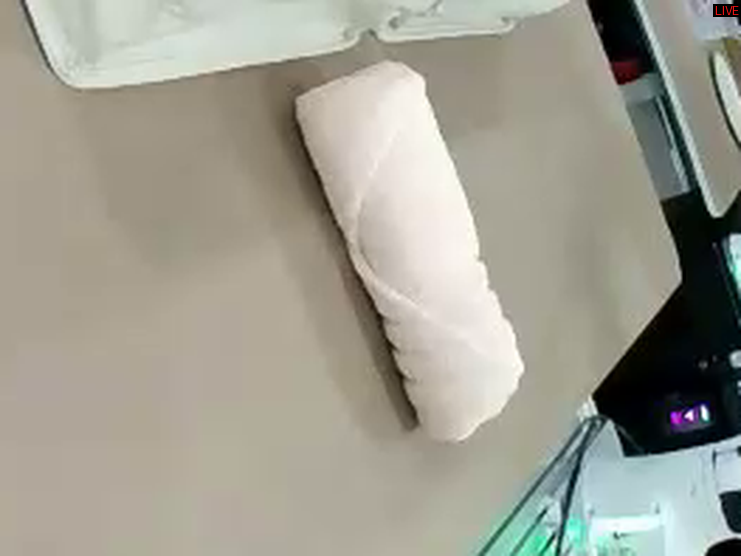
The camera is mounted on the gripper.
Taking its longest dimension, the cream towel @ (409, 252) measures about 20.9 cm.
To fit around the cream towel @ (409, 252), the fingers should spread 7.0 cm.
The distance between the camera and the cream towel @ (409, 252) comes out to 55.7 cm.
